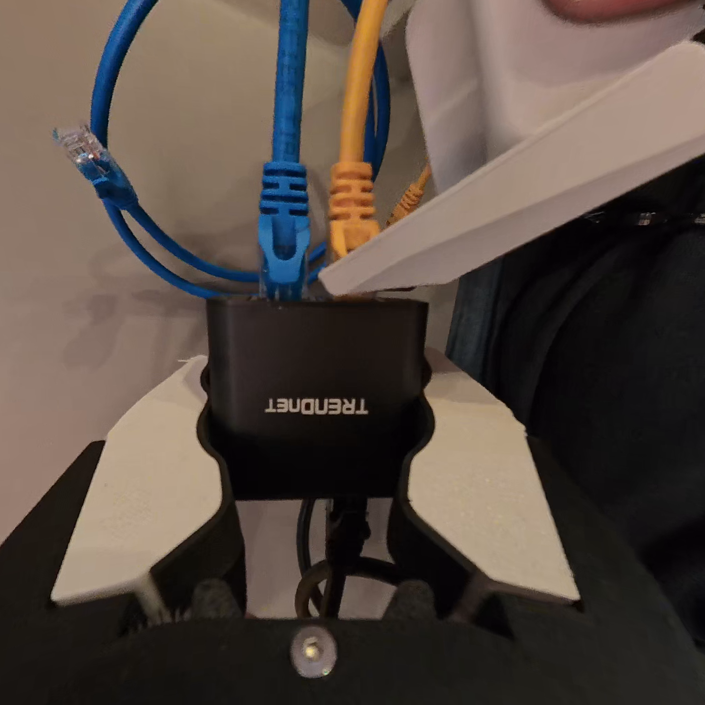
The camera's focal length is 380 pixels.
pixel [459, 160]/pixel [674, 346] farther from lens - pixel [674, 346]
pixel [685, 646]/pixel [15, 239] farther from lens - pixel [15, 239]
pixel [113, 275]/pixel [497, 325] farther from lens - pixel [497, 325]
